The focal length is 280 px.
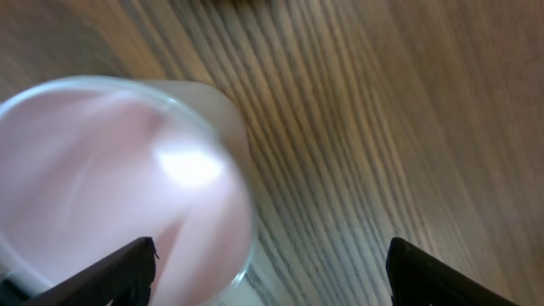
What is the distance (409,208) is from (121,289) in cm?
16.0

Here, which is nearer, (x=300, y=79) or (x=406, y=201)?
(x=300, y=79)

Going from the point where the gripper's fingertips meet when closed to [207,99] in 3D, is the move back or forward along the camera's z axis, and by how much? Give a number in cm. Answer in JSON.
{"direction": "forward", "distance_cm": 4.9}

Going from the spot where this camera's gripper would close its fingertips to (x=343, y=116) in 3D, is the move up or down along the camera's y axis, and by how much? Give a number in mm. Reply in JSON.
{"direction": "up", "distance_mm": 54}

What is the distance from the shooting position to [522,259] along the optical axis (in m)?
0.186

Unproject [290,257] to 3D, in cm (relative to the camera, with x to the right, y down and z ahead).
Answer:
(1.1, 7.0, 18.4)

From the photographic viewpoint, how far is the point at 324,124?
15.4 centimetres

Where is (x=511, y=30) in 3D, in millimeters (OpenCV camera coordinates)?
(121, -63, 139)

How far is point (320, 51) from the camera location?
14.1cm

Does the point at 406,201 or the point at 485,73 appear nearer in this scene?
the point at 485,73

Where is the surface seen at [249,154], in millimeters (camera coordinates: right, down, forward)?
(-14, 0, 159)

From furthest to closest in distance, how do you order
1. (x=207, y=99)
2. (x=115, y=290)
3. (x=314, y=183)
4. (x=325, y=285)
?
1. (x=325, y=285)
2. (x=314, y=183)
3. (x=207, y=99)
4. (x=115, y=290)

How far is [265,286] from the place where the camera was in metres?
0.192

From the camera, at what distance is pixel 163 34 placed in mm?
138

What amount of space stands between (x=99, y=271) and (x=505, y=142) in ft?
0.665

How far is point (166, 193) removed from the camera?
0.151m

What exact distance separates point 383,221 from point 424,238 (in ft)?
0.105

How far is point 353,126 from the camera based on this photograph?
15.5cm

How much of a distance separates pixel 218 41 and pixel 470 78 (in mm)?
135

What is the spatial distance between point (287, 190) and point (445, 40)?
117 millimetres

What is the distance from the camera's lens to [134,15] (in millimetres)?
135

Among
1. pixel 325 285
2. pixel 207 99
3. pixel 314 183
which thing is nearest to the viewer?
pixel 207 99

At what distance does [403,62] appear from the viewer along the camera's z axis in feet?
0.470

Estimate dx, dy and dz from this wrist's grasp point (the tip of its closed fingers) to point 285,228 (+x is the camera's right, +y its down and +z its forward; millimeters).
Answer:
(9, 14, 82)

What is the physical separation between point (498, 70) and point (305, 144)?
109mm

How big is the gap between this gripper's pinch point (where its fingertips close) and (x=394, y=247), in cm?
4.1
